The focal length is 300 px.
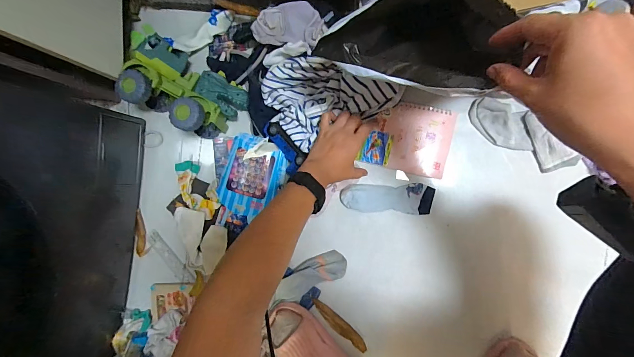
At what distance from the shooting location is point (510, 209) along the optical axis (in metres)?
0.564

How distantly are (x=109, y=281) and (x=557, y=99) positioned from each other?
2.612ft

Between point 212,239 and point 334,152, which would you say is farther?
point 212,239

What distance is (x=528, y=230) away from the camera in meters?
0.562

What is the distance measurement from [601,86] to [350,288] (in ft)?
1.693

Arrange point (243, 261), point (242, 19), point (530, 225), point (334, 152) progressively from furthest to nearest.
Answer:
point (242, 19), point (530, 225), point (334, 152), point (243, 261)

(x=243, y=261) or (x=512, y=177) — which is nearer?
(x=243, y=261)

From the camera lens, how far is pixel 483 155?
0.573m

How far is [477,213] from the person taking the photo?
0.574 m

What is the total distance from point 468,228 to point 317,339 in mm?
356

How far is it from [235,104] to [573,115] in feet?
1.671

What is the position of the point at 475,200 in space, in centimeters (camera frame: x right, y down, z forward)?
(29.9, 4.2, 57.3)

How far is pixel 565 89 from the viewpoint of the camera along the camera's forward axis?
202mm

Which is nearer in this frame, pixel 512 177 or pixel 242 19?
pixel 512 177

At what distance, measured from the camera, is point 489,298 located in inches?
22.82

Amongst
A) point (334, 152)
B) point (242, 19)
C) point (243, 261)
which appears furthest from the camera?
point (242, 19)

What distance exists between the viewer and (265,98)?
0.595 m

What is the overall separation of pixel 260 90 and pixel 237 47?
4.79 inches

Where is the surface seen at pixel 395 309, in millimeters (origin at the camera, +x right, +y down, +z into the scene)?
(158, 264, 612)

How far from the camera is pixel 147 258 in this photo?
0.656m

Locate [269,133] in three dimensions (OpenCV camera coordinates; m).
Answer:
(-0.090, -0.085, 0.573)

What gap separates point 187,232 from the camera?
0.608 m

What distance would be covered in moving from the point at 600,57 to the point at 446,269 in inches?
18.72
